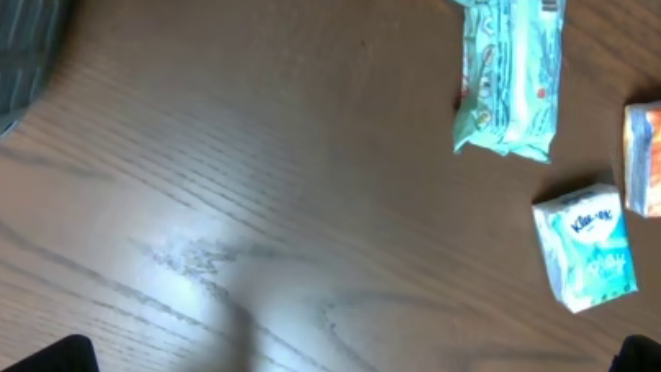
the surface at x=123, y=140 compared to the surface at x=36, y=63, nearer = surface at x=36, y=63
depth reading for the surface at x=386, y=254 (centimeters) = 36.6
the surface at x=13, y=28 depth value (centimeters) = 23.9
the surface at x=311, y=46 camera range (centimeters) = 33.1
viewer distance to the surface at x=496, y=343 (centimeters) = 38.5
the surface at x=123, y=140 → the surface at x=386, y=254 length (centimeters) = 18.8
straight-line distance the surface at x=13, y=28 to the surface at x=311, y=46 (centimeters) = 16.0
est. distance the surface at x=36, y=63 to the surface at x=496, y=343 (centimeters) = 34.4
